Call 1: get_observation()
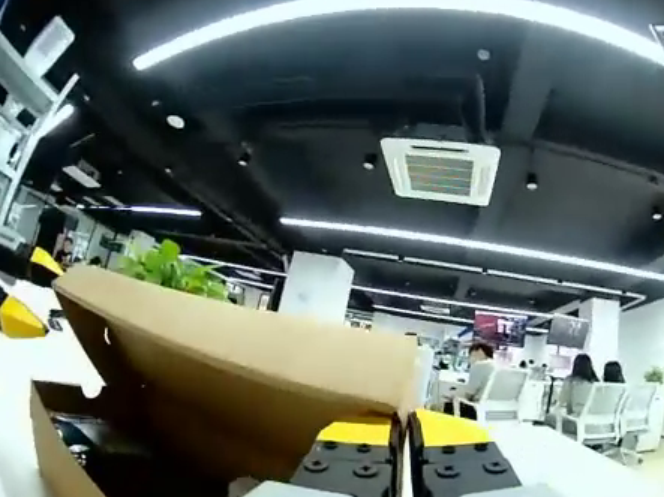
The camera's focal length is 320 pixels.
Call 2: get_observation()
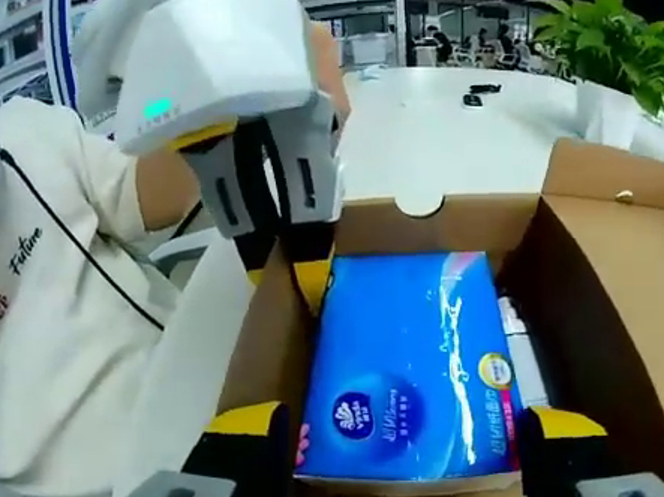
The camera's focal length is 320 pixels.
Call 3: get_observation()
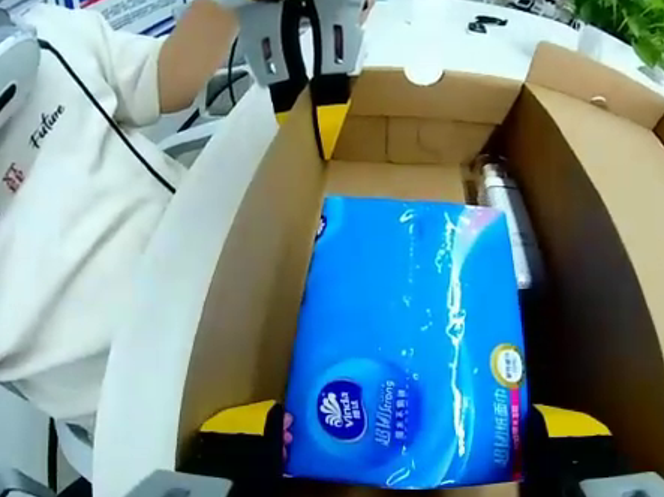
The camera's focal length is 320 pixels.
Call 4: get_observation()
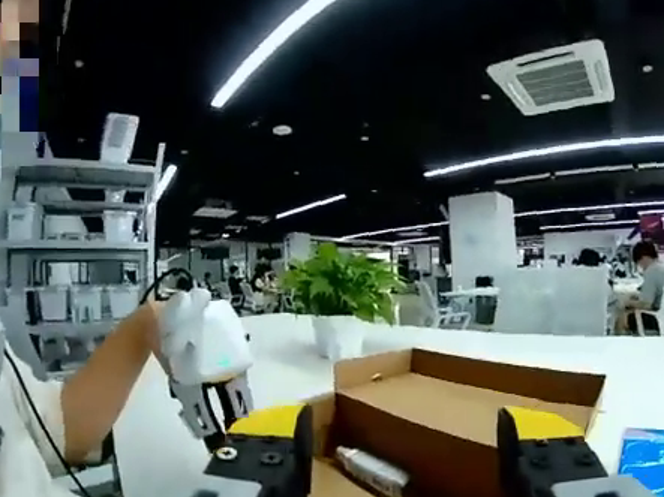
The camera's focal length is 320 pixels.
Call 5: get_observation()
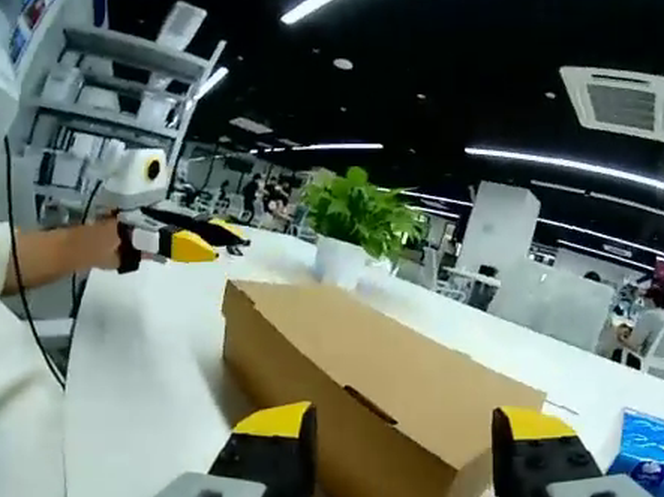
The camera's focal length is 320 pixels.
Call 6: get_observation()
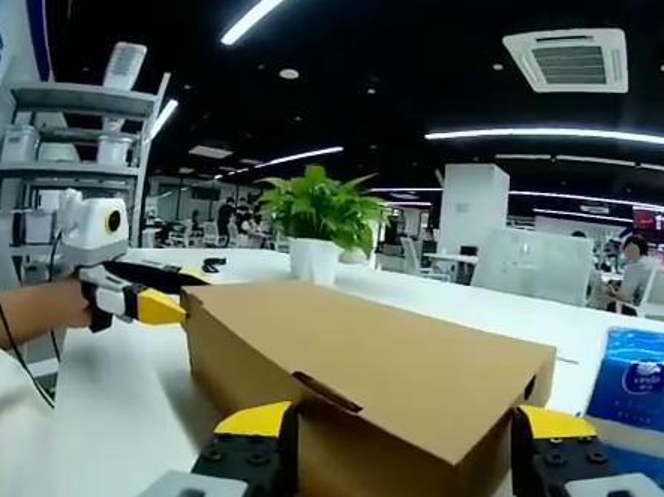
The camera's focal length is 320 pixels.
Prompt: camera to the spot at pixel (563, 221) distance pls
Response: approximately 14.8 ft

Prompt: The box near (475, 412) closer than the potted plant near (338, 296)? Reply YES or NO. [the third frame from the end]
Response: YES

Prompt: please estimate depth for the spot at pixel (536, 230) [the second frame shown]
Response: approximately 0.5 ft

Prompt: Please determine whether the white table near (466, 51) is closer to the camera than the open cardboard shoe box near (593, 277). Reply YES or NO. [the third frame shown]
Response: NO

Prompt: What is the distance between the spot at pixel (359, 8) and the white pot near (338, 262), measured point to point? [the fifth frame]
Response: approximately 8.1 ft

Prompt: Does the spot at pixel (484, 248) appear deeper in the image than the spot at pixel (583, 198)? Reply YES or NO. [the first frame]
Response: YES

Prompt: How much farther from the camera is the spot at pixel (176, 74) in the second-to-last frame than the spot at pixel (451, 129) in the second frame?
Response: 5.4 ft

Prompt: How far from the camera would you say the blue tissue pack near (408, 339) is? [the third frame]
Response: approximately 0.4 ft

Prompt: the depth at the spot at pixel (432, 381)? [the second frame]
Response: approximately 0.4 ft

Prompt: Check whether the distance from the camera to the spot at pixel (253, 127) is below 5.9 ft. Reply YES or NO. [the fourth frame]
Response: NO

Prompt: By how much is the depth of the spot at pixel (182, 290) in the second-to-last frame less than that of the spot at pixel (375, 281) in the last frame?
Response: 1.7 ft

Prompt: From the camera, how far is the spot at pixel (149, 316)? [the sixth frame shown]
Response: approximately 0.8 ft

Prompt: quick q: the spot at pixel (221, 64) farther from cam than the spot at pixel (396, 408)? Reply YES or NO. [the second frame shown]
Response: NO

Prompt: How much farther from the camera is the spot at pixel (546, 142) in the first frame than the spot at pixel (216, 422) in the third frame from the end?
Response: 6.2 ft

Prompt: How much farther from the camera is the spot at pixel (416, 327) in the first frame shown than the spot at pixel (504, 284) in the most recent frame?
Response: 12.8 ft

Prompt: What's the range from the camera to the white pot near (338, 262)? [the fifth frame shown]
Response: approximately 2.9 ft

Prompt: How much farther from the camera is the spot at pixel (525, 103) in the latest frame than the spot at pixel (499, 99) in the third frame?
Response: 8.5 ft

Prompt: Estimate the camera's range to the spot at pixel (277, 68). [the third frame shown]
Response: approximately 0.6 ft

